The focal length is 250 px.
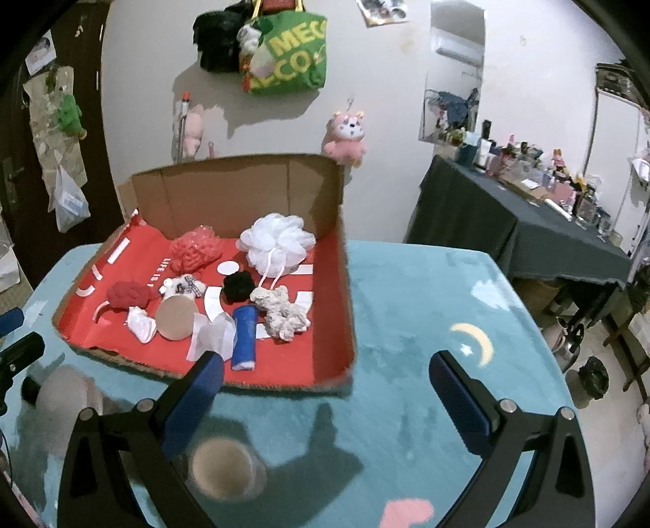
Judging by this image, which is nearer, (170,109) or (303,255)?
(303,255)

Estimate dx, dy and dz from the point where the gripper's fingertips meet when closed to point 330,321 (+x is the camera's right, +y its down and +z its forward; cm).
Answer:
(0.4, 0.5, 13.2)

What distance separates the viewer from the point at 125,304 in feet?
0.790

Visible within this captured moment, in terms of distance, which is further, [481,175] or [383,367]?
[481,175]

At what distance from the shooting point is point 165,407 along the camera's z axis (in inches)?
2.42

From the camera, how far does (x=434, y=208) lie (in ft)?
3.356

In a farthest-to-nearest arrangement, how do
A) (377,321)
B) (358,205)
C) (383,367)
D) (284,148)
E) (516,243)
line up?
(358,205) > (284,148) > (516,243) > (377,321) > (383,367)

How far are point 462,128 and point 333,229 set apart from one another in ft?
3.179

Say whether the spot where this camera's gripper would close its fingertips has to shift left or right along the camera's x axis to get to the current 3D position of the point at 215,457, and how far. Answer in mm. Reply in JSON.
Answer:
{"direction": "left", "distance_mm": 61}

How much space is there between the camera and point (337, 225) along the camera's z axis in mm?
322

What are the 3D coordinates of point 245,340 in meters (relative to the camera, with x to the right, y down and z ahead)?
(-0.078, 0.056, 0.229)

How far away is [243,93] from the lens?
0.823m

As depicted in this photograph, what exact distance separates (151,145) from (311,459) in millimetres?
1478

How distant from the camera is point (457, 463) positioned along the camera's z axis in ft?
0.505

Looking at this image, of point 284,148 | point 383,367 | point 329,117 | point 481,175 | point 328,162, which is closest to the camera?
point 383,367

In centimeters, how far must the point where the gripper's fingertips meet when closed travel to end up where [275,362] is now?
12.0

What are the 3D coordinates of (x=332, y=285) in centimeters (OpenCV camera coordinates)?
(0.8, 0.4, 29.2)

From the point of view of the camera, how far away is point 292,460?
0.535ft

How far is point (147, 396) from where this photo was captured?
0.606 ft

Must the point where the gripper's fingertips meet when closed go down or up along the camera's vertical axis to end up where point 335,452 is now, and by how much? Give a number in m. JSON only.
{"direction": "down", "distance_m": 0.103}

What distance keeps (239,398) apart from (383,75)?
118.9 centimetres

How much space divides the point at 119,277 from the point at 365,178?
3.566ft

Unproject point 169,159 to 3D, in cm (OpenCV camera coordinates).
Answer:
(-81.8, -64.6, 100.0)

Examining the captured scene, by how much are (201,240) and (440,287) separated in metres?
0.339

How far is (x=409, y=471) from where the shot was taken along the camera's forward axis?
0.155 metres

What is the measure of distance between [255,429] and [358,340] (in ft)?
0.460

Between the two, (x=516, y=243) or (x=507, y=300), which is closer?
(x=507, y=300)
